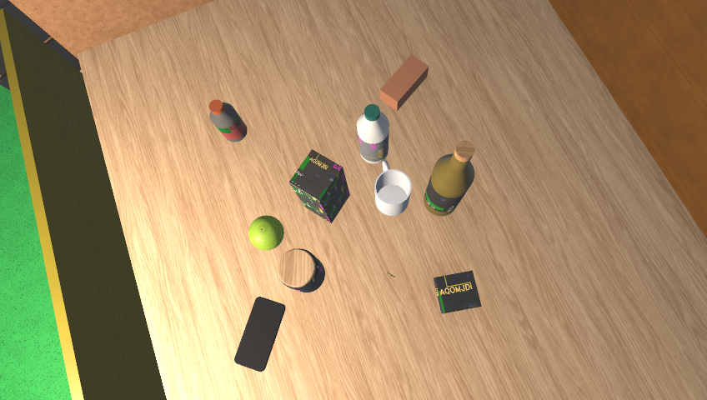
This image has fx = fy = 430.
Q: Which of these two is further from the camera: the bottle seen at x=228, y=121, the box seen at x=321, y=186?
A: bottle
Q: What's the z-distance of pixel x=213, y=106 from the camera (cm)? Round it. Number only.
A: 92
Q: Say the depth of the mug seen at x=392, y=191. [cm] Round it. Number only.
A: 98
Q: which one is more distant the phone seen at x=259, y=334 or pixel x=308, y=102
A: pixel x=308, y=102
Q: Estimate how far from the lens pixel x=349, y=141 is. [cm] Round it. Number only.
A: 102
